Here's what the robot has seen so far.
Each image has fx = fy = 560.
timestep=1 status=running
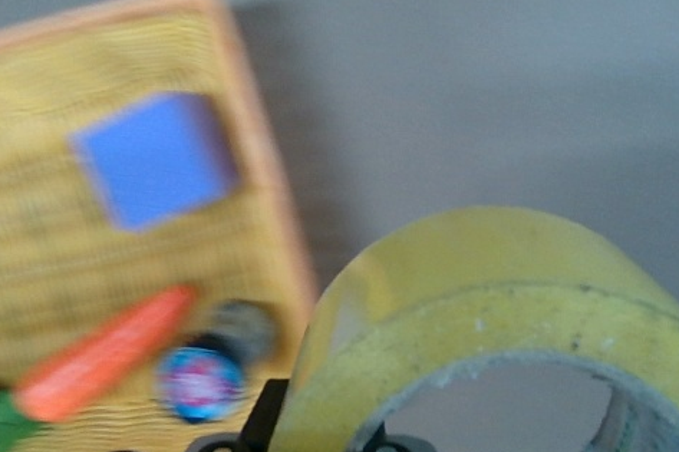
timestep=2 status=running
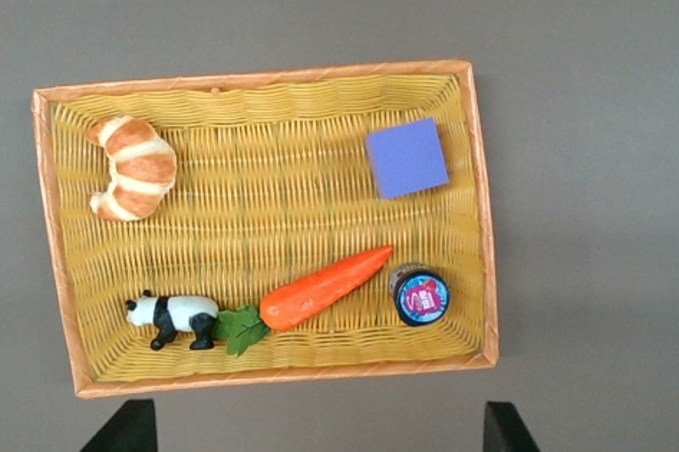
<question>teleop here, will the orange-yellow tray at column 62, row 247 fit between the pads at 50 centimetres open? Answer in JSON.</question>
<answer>{"result": true}</answer>
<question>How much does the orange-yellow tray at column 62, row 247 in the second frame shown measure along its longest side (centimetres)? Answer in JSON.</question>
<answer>{"result_cm": 40.2}</answer>
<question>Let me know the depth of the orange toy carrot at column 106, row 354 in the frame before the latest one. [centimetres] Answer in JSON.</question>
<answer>{"result_cm": 37.0}</answer>
